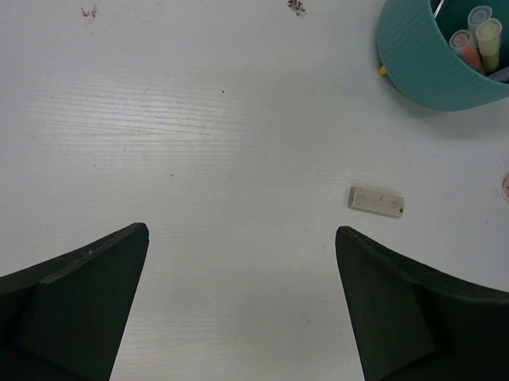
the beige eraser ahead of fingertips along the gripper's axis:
4.2 in
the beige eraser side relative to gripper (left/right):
Right
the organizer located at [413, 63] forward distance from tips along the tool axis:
6.8 in
